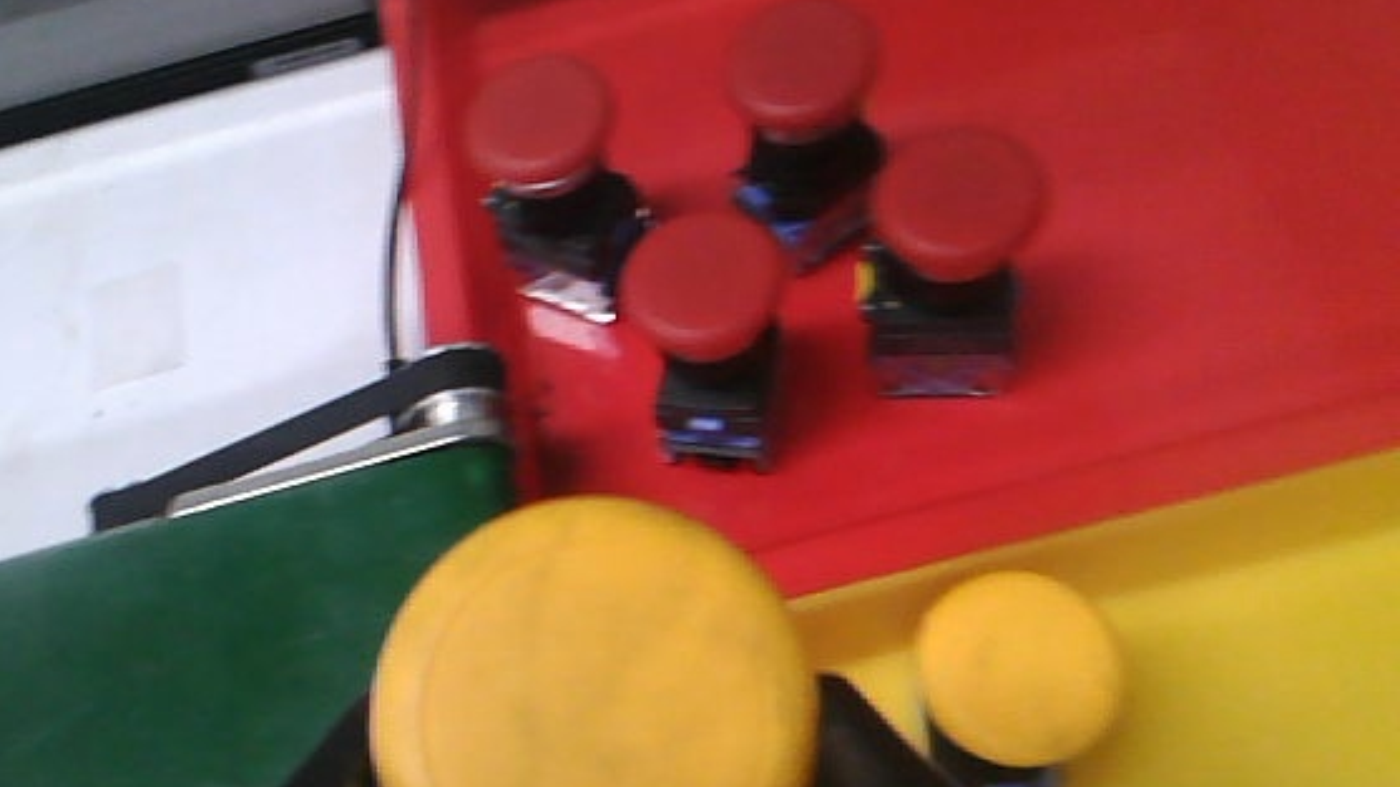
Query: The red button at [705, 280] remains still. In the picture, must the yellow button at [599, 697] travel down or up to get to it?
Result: up
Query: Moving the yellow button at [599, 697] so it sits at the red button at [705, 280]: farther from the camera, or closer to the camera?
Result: farther
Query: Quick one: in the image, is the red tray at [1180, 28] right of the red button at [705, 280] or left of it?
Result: right
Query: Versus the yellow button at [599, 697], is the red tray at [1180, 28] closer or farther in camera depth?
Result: farther
